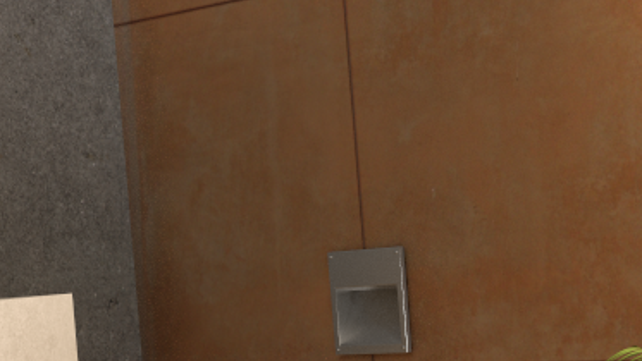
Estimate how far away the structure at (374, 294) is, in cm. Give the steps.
Endpoints: (371, 248), (370, 354)
Actual size ~ 26.6 cm
Apparent size = sqrt((371 - 370)**2 + (354 - 248)**2) = 106 px
Focal length ~ 1530 px
Distance from the camera = focal length * actual size / apparent size = 1530 * 26.6 / 106 = 383.9 cm
